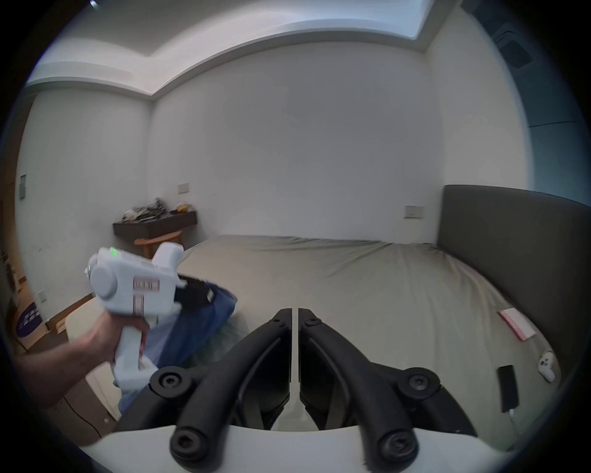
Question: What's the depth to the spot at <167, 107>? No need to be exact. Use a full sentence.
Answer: From the lens, the spot at <167, 107> is about 139 cm away.

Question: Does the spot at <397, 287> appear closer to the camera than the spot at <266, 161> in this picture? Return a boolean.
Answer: True

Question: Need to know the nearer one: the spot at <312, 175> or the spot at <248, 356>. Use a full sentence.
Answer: Weighing the spot at <312, 175> against the spot at <248, 356> for camera distance, the nearer is the spot at <248, 356>.

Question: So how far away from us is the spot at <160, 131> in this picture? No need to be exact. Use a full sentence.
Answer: From where the picture was taken, the spot at <160, 131> is about 149 cm away.

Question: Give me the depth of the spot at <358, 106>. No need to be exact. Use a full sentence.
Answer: The depth of the spot at <358, 106> is 106 cm.

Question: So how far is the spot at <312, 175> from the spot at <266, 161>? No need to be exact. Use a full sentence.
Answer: The 3D distance between the spot at <312, 175> and the spot at <266, 161> comes to 41 cm.

